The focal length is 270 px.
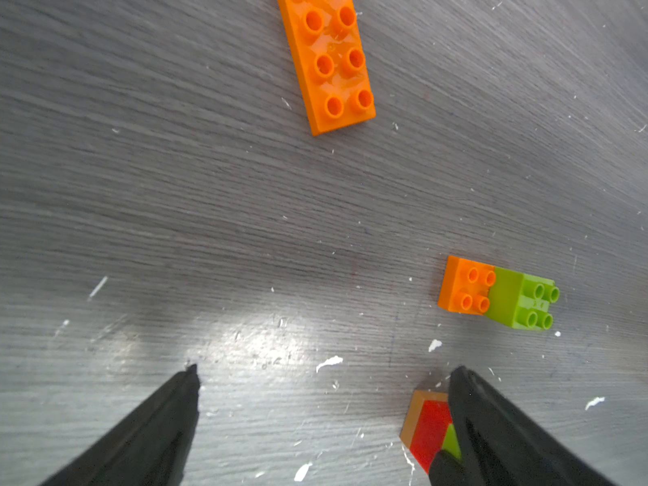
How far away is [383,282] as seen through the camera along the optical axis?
158mm

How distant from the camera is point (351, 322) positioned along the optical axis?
0.154 m

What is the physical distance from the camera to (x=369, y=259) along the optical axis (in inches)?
6.00

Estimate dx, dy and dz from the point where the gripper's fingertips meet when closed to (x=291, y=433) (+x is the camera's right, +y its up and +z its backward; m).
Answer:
(-0.016, -0.048, -0.052)

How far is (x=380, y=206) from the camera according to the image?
15.0 centimetres

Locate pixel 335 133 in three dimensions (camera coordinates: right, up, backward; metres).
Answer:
(0.006, 0.051, -0.134)

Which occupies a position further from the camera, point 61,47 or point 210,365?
point 210,365

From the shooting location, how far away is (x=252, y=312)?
13.0 centimetres

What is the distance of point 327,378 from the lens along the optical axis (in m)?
0.152

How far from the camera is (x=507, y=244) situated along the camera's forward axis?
0.645 ft

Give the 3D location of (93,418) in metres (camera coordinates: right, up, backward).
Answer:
(-0.094, -0.067, -0.111)

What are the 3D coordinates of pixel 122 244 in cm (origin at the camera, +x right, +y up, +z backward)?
(-8.0, 0.0, -10.6)

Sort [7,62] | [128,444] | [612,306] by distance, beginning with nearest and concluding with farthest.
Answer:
[128,444] < [7,62] < [612,306]

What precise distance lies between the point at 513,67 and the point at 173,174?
21.3 cm

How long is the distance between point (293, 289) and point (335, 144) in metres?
0.071

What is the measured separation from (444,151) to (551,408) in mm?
247

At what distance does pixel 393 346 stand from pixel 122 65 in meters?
0.182

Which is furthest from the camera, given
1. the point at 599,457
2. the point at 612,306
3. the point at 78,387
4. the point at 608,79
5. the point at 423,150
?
the point at 599,457

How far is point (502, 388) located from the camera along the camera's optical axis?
21.8 cm

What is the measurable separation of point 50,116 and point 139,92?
29mm

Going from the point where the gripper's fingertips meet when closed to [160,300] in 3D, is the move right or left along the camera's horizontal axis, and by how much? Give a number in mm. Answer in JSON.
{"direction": "left", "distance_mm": 68}

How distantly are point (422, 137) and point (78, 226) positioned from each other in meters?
0.166

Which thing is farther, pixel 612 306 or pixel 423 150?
pixel 612 306

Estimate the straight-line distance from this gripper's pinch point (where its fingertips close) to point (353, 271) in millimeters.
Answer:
65

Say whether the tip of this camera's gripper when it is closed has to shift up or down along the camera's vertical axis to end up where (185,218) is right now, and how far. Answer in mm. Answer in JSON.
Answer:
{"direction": "up", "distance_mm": 57}

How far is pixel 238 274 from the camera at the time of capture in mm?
125

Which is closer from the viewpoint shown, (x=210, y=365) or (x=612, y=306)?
(x=210, y=365)
